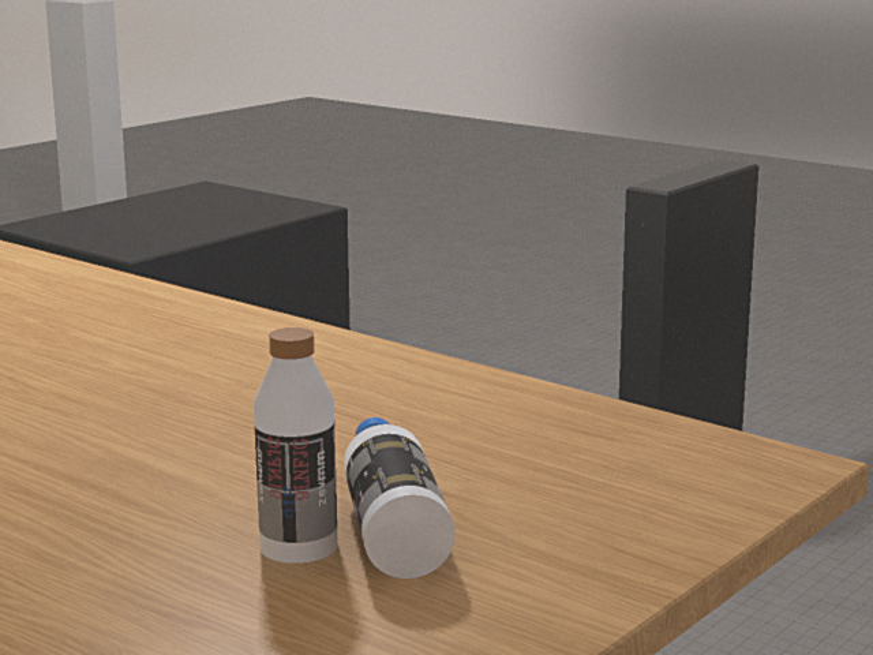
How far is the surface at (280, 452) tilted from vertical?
0 degrees
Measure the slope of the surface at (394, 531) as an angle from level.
90 degrees
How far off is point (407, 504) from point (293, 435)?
8.8cm
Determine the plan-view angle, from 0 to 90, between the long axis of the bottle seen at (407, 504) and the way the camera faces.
10 degrees
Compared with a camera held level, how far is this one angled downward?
17 degrees
